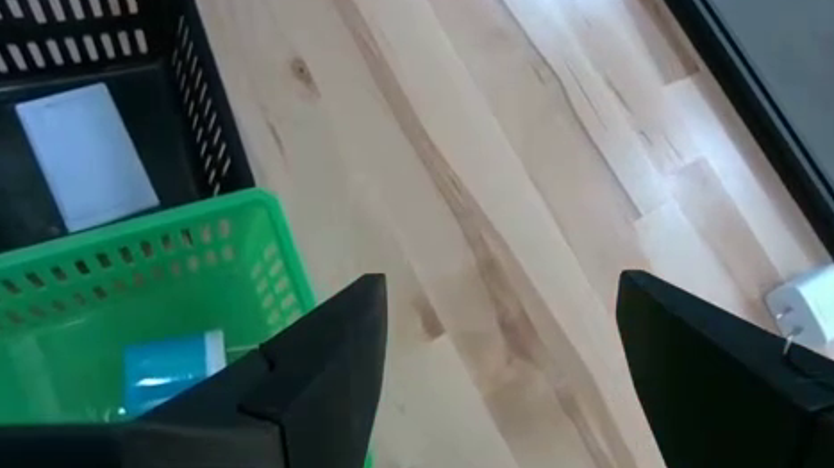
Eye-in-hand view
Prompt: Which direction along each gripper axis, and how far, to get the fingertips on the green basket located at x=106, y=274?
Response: left by 14.3 cm, then down by 4.4 cm, then forward by 9.7 cm

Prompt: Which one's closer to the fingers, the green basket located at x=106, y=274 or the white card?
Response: green basket

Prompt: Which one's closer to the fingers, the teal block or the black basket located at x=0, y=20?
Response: teal block

